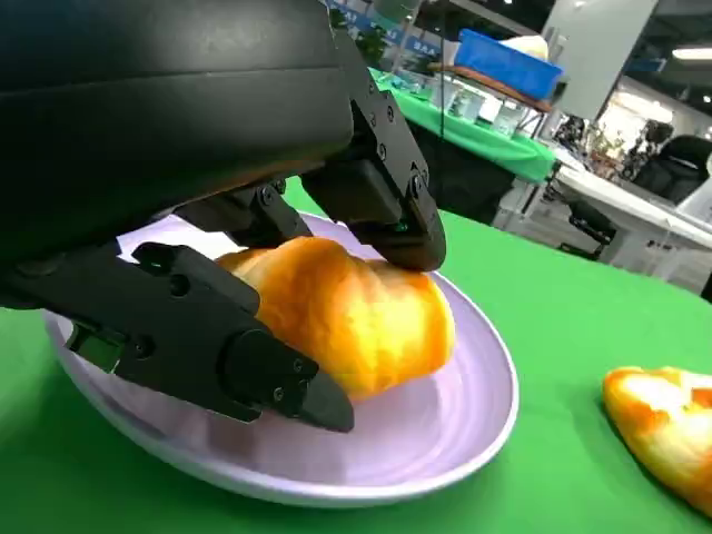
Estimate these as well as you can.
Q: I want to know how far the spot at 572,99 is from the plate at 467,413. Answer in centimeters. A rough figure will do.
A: Best guess: 134 centimeters.
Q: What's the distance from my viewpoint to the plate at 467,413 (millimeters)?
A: Maybe 190 millimeters.
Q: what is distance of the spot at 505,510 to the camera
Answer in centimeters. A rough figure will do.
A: Around 15 centimeters.
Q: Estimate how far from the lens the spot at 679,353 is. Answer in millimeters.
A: Roughly 362 millimeters.
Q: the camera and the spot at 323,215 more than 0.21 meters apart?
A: Yes
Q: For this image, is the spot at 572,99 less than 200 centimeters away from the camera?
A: Yes
